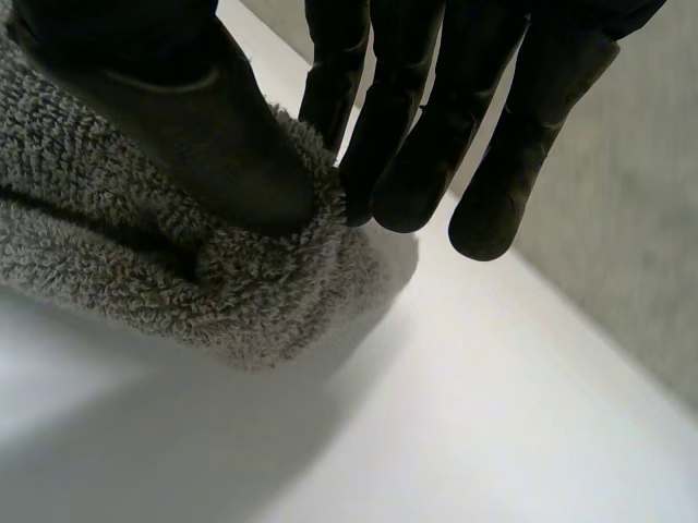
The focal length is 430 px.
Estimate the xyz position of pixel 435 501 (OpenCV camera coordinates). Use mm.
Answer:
(41, 111, 195)

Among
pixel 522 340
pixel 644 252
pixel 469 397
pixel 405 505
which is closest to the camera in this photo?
pixel 405 505

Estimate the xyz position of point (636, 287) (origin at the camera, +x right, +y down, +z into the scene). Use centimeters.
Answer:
(37.0, 3.7, 54.0)

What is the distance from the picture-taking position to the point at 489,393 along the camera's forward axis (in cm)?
28.5

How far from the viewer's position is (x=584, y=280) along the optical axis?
0.568 m

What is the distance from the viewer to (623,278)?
1.791 feet

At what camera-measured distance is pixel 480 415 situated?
0.859 ft

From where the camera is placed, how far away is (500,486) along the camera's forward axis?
0.226m

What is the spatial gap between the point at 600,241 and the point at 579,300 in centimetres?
8.4

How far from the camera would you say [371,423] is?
0.207 metres

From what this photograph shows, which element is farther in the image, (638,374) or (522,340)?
(638,374)

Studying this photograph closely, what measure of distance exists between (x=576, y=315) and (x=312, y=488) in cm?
49.8

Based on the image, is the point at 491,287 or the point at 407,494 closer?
the point at 407,494

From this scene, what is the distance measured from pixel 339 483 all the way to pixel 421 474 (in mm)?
49

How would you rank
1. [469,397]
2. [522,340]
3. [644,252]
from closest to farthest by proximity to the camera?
[469,397] → [522,340] → [644,252]

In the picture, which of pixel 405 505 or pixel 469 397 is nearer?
pixel 405 505

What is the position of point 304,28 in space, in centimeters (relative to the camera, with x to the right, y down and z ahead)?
(-6.5, -37.0, 68.9)

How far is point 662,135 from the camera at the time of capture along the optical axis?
1.628ft

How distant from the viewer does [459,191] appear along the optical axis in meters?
0.621

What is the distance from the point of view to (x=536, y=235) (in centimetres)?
58.6

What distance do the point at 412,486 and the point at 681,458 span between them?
1.214 ft

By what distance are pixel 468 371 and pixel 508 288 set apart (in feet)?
0.712

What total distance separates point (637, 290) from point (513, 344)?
0.946ft
